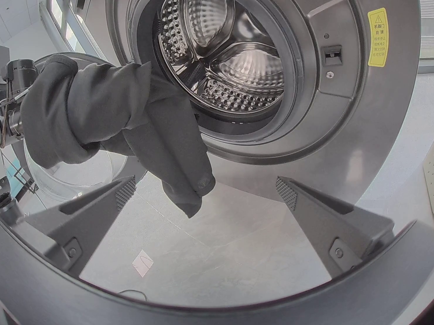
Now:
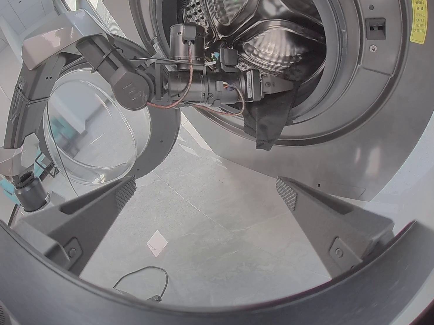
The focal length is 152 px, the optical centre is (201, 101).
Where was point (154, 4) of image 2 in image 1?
[130, 30]
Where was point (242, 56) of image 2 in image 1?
[219, 76]
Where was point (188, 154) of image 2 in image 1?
hidden
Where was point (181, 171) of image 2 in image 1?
[161, 189]
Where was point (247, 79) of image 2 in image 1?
moved
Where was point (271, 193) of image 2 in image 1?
[249, 208]
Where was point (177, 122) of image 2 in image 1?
hidden
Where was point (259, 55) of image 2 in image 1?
[235, 74]
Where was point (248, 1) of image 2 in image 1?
[224, 24]
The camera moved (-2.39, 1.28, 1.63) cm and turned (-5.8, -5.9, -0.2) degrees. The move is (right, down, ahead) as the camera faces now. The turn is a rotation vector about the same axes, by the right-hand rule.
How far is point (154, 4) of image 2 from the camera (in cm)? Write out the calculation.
Same point in image 1: (130, 30)
Lens distortion: too large to triangulate
Depth ≈ 23.9 cm
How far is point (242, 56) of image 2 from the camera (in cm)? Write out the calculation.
Same point in image 1: (219, 76)
Lens distortion: small
Corrected for the turn = (219, 76) rotated by (5.8, 5.9, 0.2) degrees = (236, 59)
Shift in x = 236 - 242 = -6 px, too small to triangulate
Depth ≈ 56.9 cm
